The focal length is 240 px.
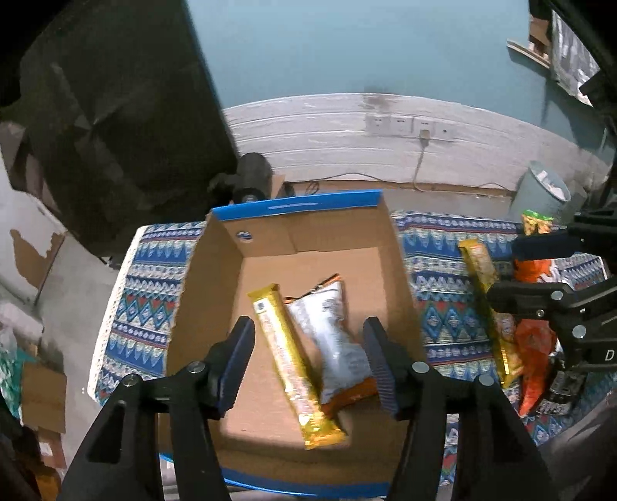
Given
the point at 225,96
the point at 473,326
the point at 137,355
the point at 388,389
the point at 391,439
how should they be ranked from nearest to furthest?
the point at 388,389 < the point at 391,439 < the point at 473,326 < the point at 137,355 < the point at 225,96

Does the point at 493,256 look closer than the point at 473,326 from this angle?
No

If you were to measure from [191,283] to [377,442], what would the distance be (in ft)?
0.930

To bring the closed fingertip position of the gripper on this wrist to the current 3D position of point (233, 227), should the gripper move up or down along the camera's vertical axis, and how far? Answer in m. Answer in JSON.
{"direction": "up", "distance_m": 0.082}

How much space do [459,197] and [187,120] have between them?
1.076 meters

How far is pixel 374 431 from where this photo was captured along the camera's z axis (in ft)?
0.699

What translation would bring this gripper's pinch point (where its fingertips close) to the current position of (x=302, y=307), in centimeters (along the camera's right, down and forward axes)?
(-0.6, 2.1, 14.3)

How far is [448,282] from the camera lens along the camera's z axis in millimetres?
294

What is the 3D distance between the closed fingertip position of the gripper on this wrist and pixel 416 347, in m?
0.109

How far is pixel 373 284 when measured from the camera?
1.057 ft

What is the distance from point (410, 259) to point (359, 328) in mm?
123

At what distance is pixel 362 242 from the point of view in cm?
34.3

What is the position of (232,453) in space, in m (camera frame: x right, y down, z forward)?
(-0.090, 0.235, 0.204)

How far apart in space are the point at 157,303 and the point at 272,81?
2.390 ft

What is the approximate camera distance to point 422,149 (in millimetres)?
763

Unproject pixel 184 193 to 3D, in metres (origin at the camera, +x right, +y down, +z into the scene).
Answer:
(-0.350, -0.189, 0.595)

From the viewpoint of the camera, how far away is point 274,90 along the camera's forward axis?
64.1 centimetres

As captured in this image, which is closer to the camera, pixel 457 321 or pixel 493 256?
pixel 457 321

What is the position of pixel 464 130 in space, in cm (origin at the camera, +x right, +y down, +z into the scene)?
(59.0, -48.4, 64.5)

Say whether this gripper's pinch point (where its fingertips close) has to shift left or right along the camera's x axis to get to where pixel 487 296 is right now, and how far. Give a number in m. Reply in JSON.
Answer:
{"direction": "right", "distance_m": 0.108}

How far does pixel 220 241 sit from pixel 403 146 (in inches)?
30.62

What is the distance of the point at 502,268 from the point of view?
0.301 meters

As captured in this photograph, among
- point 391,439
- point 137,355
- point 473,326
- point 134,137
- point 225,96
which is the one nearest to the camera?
point 391,439

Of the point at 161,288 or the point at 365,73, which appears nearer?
the point at 161,288

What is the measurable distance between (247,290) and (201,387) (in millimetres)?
287

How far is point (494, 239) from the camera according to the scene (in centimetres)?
32.0

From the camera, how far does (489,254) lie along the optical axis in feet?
1.033
